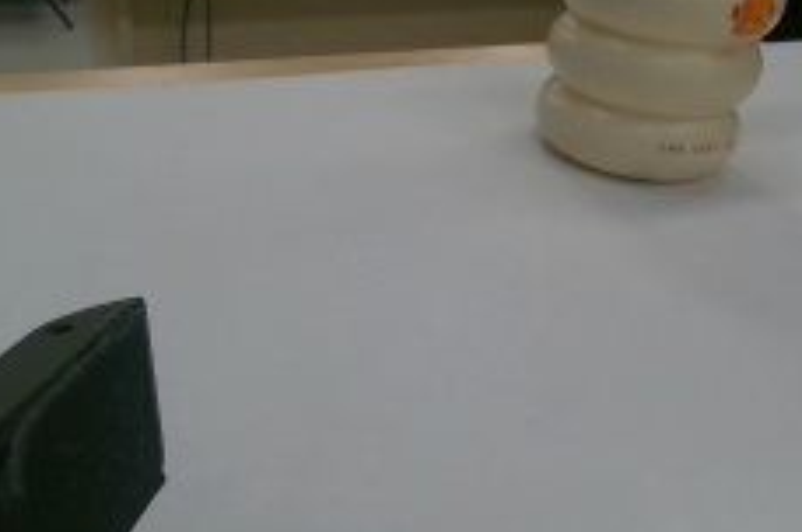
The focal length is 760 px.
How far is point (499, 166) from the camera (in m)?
0.371
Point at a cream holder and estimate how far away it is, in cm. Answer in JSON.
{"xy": [667, 19], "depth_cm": 32.4}
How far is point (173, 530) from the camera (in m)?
0.174
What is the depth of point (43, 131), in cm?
34.9
